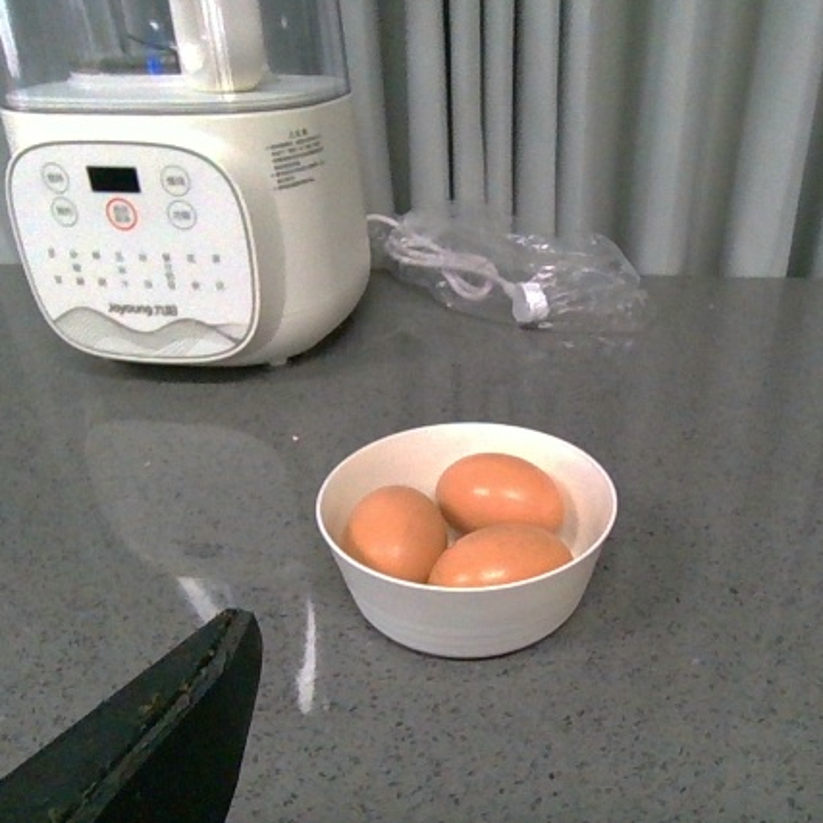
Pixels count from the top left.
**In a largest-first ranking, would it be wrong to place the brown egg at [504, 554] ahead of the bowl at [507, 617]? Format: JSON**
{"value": "yes"}

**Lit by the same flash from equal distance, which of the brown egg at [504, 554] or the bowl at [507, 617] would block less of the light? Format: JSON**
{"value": "the brown egg"}

